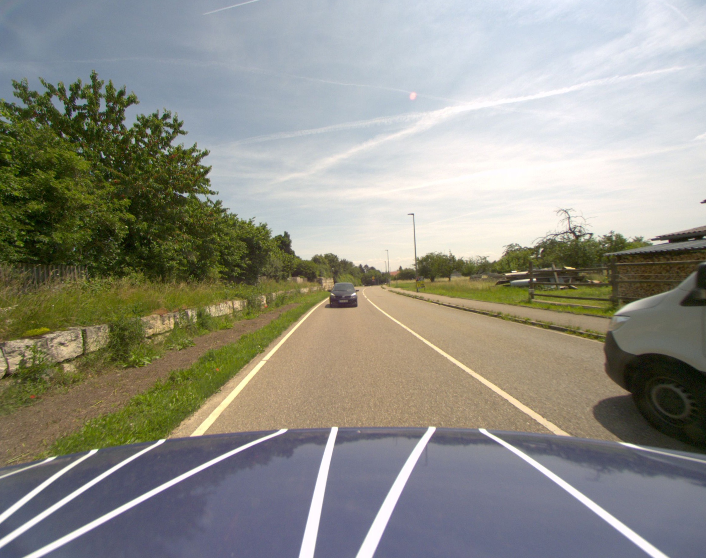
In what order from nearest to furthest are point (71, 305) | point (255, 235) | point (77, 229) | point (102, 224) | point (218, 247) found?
point (71, 305)
point (77, 229)
point (102, 224)
point (218, 247)
point (255, 235)

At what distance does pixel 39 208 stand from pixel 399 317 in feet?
39.3

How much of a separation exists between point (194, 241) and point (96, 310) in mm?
8750

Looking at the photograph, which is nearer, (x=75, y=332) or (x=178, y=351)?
(x=75, y=332)

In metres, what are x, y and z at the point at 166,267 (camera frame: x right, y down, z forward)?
(-6.79, -0.40, 10.06)

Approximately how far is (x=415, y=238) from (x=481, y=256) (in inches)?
2167

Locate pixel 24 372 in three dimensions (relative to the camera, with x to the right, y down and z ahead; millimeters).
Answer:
(-5017, 1430, 4063)

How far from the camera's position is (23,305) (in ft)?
18.1

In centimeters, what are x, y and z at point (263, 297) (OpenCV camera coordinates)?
(-507, 107, 1593)

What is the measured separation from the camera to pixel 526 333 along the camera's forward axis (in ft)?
27.9

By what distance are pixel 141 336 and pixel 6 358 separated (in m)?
2.26

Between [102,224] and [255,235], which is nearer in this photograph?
[102,224]

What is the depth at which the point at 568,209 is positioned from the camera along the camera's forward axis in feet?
91.2

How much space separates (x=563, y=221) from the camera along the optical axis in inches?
1093

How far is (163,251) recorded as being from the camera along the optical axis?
9.80 m

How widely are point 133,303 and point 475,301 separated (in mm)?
15945

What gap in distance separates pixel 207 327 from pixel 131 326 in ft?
10.8

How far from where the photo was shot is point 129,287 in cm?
767

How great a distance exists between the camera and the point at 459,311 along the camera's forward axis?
14.3 metres

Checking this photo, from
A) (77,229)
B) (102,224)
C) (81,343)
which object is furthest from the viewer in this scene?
(102,224)

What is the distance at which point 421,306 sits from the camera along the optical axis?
1754 cm

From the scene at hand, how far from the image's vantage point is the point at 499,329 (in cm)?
935
